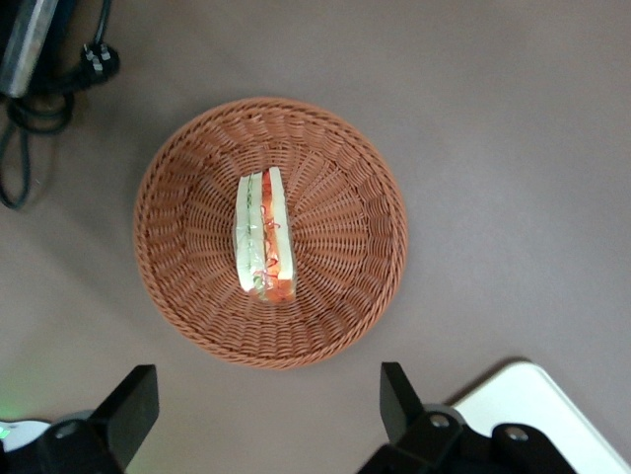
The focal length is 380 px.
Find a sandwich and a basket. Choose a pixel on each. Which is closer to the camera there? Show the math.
Sandwich: pixel (265, 247), depth ≈ 35.1 cm
Basket: pixel (188, 197), depth ≈ 43.7 cm
Comparison: 35.1 < 43.7
Closer: sandwich
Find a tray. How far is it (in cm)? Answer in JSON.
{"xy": [538, 408], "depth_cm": 48.3}
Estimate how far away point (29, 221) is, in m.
0.472
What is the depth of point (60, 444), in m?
0.095
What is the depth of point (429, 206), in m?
0.444
